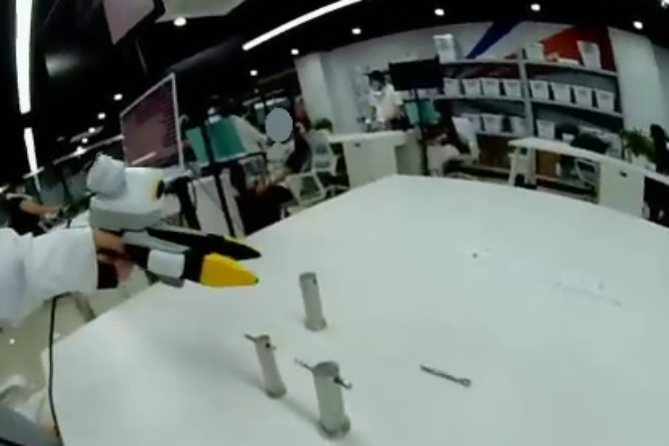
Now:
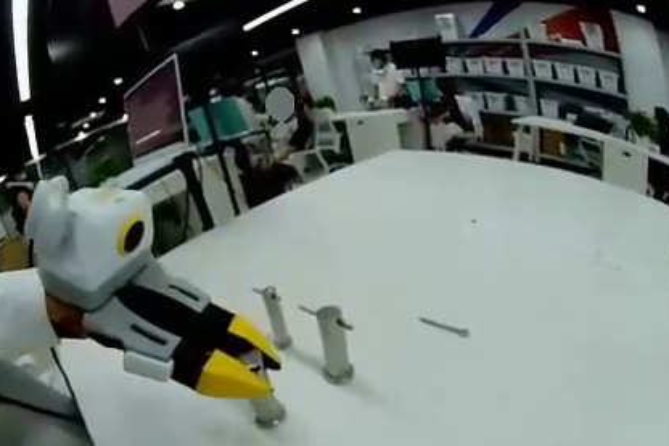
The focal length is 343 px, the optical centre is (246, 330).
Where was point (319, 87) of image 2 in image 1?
[316, 108]
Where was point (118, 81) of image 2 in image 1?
[117, 96]
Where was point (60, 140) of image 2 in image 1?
[58, 154]
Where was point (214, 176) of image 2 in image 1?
[209, 200]
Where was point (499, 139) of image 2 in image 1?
[495, 160]
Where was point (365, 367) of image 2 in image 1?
[361, 423]
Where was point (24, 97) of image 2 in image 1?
[25, 109]
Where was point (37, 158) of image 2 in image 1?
[35, 171]
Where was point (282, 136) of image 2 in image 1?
[278, 157]
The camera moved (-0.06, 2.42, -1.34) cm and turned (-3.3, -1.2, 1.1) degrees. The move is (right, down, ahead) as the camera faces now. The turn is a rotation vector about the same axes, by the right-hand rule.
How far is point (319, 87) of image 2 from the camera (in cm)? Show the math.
Same point in image 1: (316, 108)
Lens distortion: too large to triangulate
Depth: about 455.0 cm
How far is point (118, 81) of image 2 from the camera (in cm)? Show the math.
Same point in image 1: (117, 96)
Lens distortion: too large to triangulate
Depth: about 384.0 cm
